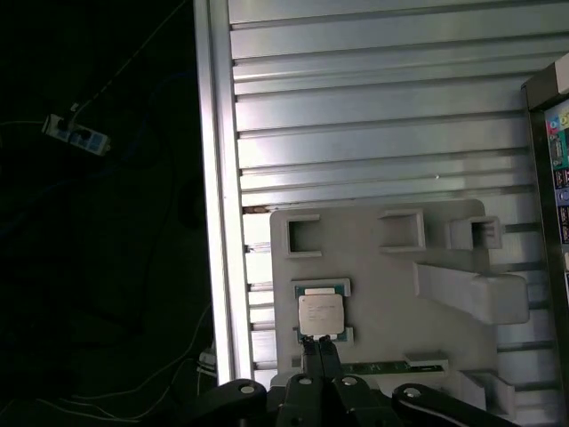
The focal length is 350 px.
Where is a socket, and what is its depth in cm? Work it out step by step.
Location: (95, 142)
Opposite edges: (44, 122), (109, 148)
Apparent size = √((109 - 44)² + (148 - 122)²) = 70 px
Real size ≈ 24.6 cm
Distance from the camera = focal length · real size / apparent size = 350 · 24.6 / 70 = 123.0 cm
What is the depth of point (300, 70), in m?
0.37
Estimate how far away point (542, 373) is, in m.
0.35
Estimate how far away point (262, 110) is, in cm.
37.0
